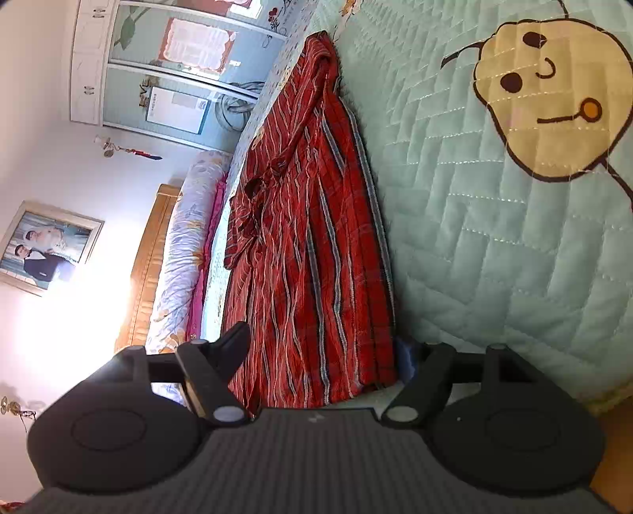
Is pixel (177, 118) located more distant from the camera compared to pixel (82, 239)? Reply YES or NO.
Answer: YES
How far off is pixel (135, 407) from pixel (82, 239)? Report lengths in m.
Answer: Roughly 2.31 m
I need the actual distance from pixel (205, 93) to pixel (494, 290), not the on-screen one. Report lengths in m.
Answer: Roughly 2.72 m
